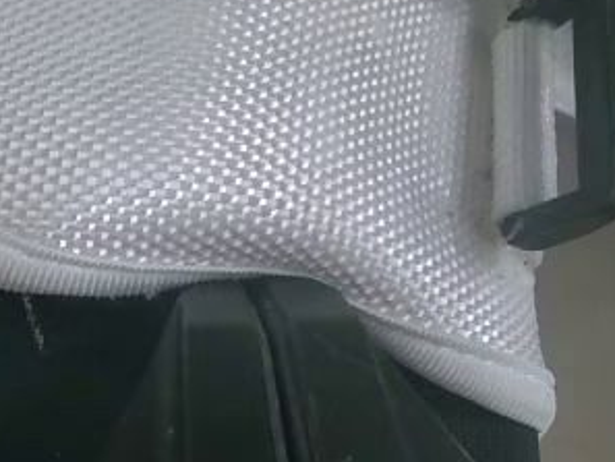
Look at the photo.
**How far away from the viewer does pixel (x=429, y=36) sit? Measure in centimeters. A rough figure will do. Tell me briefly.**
I'd estimate 11 cm.

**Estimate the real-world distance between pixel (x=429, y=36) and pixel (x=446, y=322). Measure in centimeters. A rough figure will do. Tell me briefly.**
Somewhere around 4 cm.

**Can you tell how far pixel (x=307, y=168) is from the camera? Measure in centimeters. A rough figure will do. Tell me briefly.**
I'd say 10 cm.

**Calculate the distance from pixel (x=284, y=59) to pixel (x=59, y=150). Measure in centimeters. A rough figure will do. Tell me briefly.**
Best guess: 3 cm.

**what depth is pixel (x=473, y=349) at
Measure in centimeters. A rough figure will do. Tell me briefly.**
Pixel (x=473, y=349) sits about 10 cm away.

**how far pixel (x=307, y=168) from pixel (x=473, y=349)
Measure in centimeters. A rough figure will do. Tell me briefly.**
Straight line: 3 cm.

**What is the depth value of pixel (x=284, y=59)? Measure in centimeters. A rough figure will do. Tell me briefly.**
Depth: 10 cm.

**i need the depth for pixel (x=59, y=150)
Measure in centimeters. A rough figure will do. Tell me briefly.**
It's about 8 cm away.

